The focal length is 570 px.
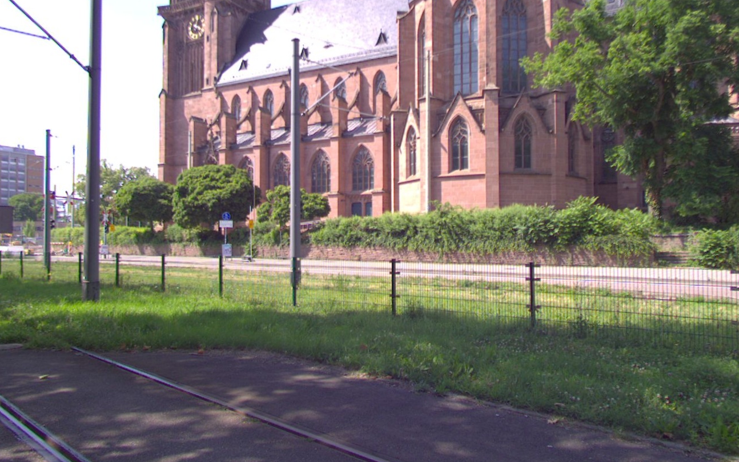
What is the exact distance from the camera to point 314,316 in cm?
1025

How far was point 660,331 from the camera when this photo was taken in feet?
27.7

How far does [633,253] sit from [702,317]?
1954 cm

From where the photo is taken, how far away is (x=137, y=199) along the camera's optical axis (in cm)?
5465

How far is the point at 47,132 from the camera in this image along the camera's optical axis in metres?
29.8

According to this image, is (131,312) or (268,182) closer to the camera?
(131,312)

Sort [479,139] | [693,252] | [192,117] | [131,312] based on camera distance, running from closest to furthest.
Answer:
[131,312], [693,252], [479,139], [192,117]

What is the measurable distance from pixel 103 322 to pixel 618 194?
43960mm

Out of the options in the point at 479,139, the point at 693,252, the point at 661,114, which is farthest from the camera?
the point at 479,139

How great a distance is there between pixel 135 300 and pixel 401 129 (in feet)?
116

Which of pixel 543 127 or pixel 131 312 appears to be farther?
pixel 543 127

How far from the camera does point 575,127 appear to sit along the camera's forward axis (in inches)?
1688

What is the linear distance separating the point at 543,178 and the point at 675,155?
899 cm

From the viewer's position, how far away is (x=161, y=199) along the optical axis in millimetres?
56824

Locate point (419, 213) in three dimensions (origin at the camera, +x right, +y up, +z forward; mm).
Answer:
(3757, 1332, 43111)

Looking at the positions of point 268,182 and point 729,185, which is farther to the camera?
point 268,182

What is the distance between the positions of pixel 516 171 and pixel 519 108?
14.2 feet

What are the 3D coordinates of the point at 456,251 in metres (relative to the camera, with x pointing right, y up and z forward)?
(5.12, -1.18, 34.10)

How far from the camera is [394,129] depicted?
1819 inches

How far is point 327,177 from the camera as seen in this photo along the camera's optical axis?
196 feet

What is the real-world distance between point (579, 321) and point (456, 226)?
24534mm

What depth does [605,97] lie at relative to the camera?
33.1 meters

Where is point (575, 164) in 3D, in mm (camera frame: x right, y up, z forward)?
(15442, 4880, 43042)
